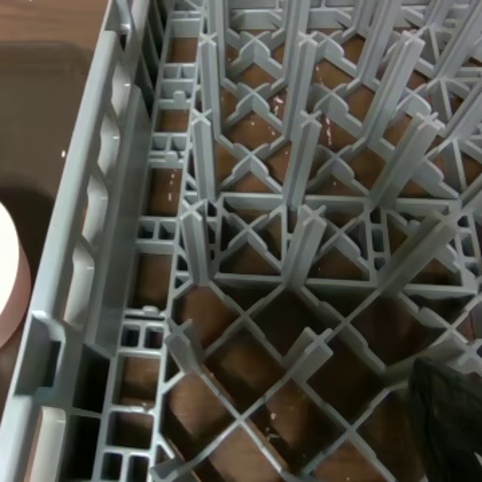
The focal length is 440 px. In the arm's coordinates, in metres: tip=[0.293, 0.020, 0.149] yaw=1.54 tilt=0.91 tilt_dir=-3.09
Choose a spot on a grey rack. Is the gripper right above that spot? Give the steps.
Grey rack: pixel (363, 201)
Spot straight below the gripper: (215, 435)
Gap right in the image ≈ 0.097 m
Gap up in the image ≈ 0.132 m
Image right, in the arm's axes = (cos(yaw), sin(yaw)) = (cos(1.54), sin(1.54)) = (0.031, 1.000)
Image up, in the arm's axes = (-sin(yaw), cos(yaw)) = (-1.000, 0.031)
Move = gap right × image right + gap up × image up = 0.097 × (0.031, 1.000) + 0.132 × (-1.000, 0.031) = (-0.129, 0.101) m
Target = tip + move = (0.293, 0.020) + (-0.129, 0.101) = (0.164, 0.121) m
Length of the move = √((-0.129)² + 0.101²) = 0.164 m
Lined up (within 0.02 m)? 0.164 ≥ 0.02, so no
